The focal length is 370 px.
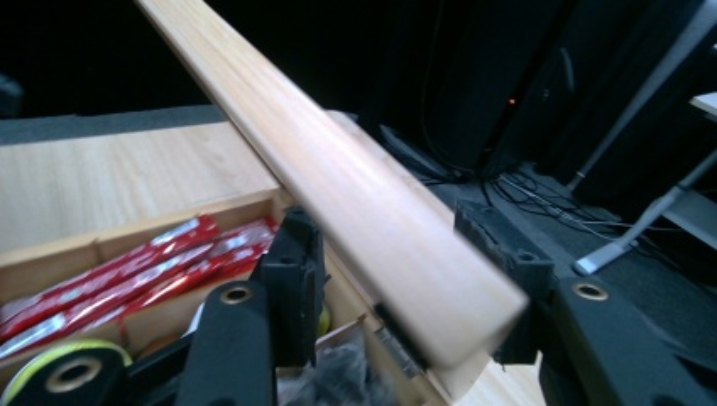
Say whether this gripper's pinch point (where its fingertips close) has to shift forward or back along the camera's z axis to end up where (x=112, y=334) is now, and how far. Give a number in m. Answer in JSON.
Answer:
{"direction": "forward", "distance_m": 0.107}

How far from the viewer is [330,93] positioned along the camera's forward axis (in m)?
1.66

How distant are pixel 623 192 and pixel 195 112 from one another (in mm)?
2064

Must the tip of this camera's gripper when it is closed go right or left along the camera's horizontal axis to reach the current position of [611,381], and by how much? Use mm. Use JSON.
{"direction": "right", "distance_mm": 25}

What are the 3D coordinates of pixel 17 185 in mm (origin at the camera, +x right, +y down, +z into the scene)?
(-336, -17, 361)

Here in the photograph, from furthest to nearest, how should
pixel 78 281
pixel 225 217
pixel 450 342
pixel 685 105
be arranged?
pixel 685 105 > pixel 225 217 > pixel 78 281 > pixel 450 342

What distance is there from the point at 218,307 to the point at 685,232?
2211 millimetres

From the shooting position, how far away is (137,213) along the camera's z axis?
14.64 inches

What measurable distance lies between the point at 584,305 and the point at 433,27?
1.54m

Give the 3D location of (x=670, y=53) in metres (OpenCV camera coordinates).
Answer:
(1.336, -0.639, 1.562)

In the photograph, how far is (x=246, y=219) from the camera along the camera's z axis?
32.7 centimetres

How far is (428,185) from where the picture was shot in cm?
171.3

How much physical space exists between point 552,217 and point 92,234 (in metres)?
1.89

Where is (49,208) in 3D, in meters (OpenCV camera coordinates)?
(-0.296, 0.006, 0.350)

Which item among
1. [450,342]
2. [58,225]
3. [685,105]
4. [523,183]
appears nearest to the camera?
[450,342]

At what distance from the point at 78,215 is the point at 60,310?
153 mm

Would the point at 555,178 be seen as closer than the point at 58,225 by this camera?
No

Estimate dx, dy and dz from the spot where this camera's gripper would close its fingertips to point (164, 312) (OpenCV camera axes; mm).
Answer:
(-133, 64, 124)

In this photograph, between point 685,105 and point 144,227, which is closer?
point 144,227

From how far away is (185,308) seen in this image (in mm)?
245

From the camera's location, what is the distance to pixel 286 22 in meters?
1.40

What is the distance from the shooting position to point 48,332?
0.22 m

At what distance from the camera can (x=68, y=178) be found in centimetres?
38.4

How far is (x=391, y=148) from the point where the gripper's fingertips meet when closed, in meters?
1.69

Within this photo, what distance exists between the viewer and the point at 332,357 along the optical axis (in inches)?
9.16

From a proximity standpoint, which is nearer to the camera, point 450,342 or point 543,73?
point 450,342

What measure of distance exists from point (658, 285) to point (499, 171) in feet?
2.72
